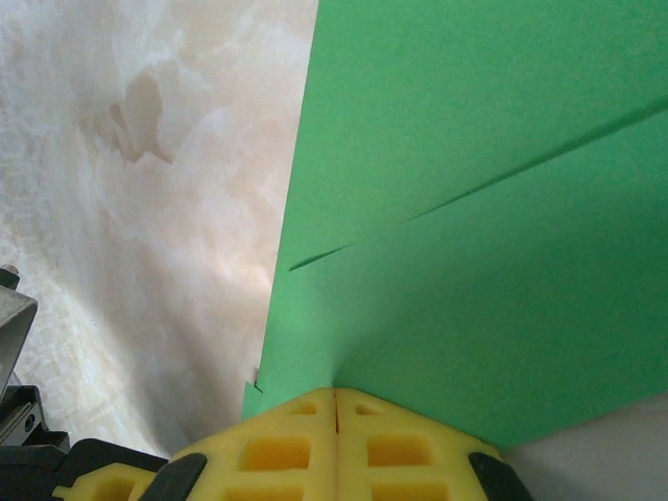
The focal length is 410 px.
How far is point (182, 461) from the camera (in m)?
0.062
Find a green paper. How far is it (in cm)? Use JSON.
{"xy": [504, 315], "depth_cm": 6.3}
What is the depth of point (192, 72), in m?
0.108
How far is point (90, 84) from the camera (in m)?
0.156
